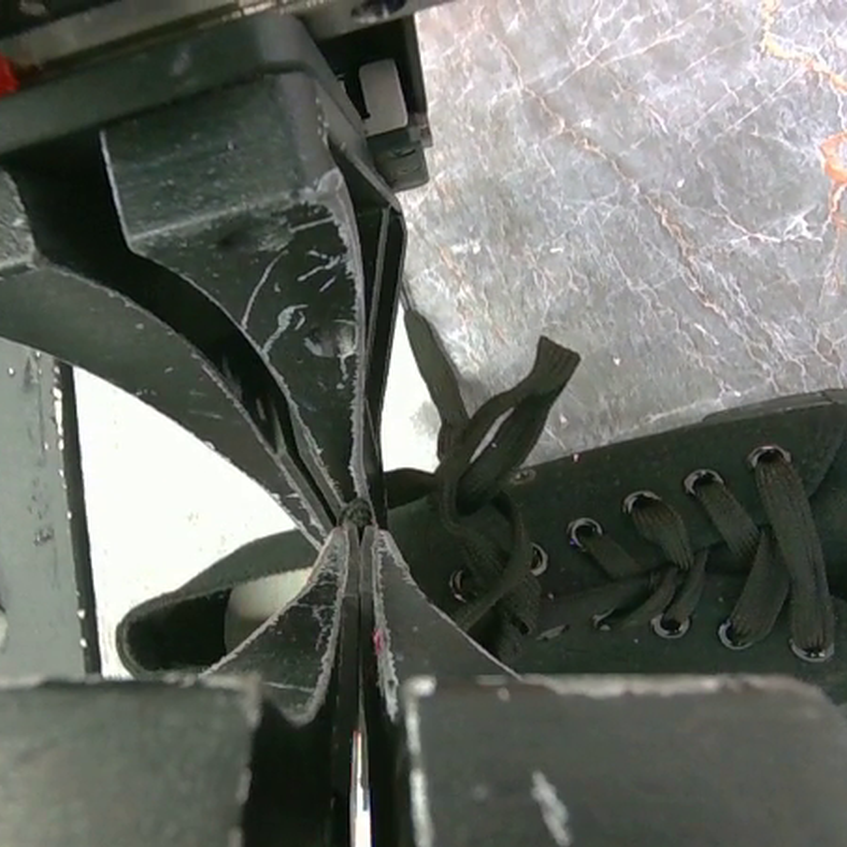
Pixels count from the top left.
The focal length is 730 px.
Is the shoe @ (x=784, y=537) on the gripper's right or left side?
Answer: right
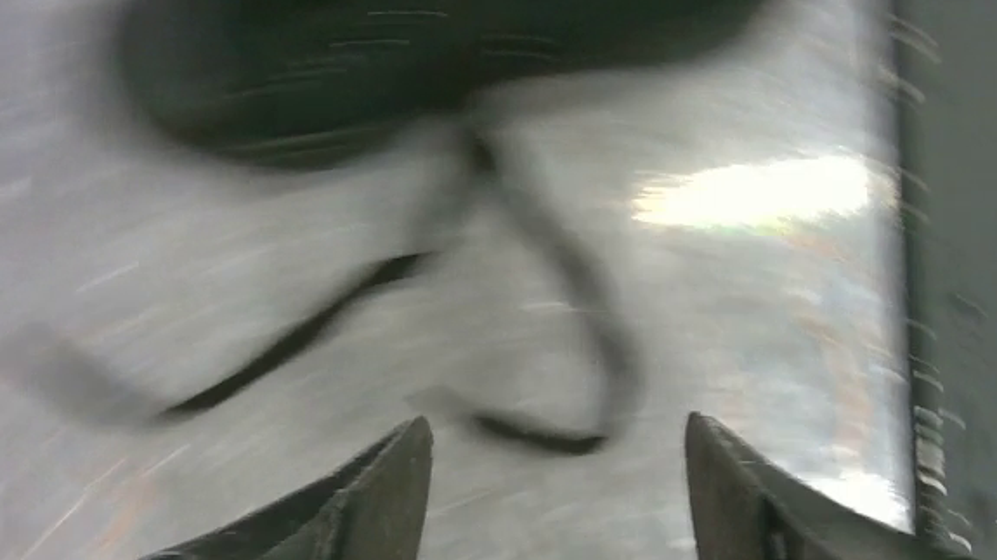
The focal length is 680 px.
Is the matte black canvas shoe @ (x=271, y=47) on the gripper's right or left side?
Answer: left
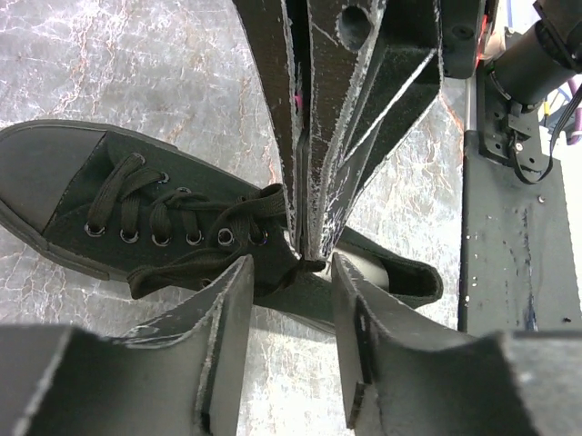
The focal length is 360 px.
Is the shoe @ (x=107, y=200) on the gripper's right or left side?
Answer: left
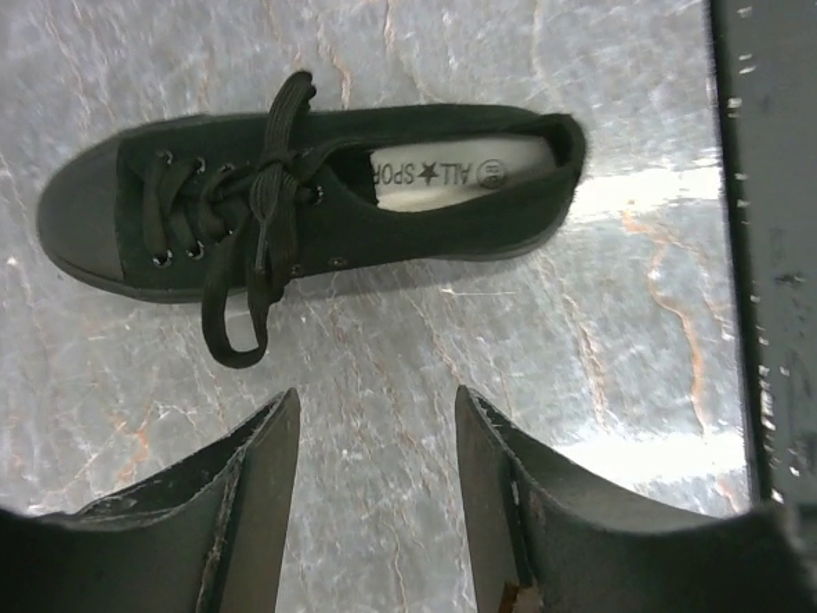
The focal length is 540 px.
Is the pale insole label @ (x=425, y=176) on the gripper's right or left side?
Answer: right
